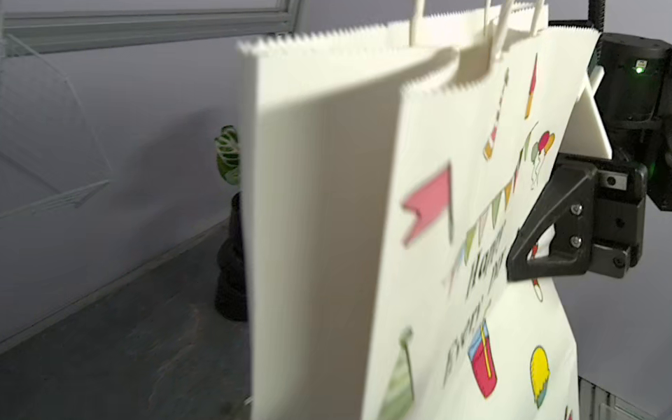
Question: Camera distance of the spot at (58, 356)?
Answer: About 74.6 centimeters.

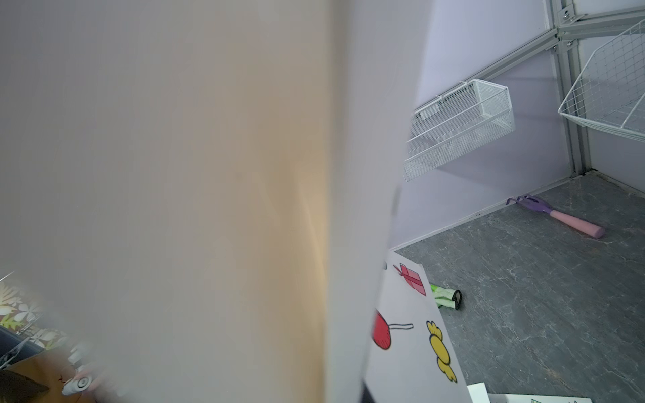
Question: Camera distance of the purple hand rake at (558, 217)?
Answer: About 59.0 centimeters.

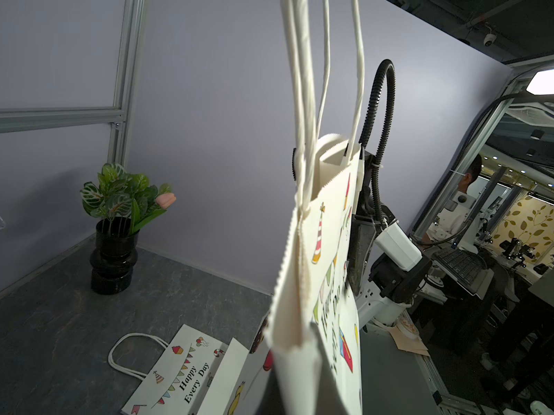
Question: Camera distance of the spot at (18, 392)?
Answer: About 45.7 centimeters.

